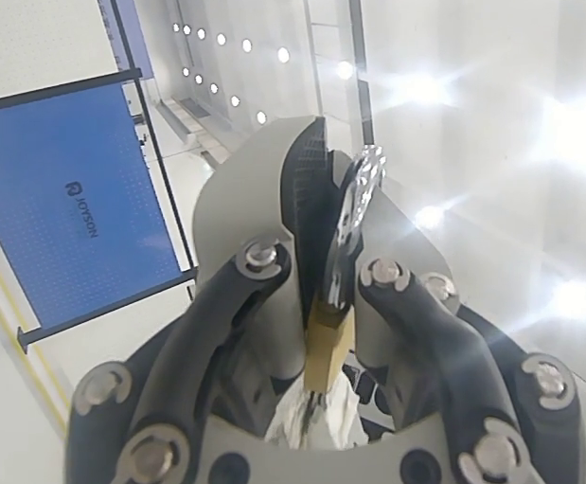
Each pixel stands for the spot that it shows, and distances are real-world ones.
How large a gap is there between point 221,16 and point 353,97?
3.922 metres

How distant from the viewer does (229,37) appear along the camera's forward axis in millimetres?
9237

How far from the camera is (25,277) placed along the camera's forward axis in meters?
3.079

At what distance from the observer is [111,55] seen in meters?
2.570

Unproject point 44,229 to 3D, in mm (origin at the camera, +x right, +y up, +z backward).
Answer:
(-1532, 81, -2963)

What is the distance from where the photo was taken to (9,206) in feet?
9.254

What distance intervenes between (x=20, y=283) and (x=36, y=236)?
352 millimetres

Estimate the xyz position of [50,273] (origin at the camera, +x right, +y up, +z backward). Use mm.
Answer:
(-1555, -193, -3124)

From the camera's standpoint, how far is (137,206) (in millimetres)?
3099

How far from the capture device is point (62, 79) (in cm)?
256.1

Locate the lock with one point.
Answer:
[328, 344]

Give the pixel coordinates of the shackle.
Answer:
[356, 196]

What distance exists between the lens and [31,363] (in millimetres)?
3345

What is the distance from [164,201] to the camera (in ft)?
11.550
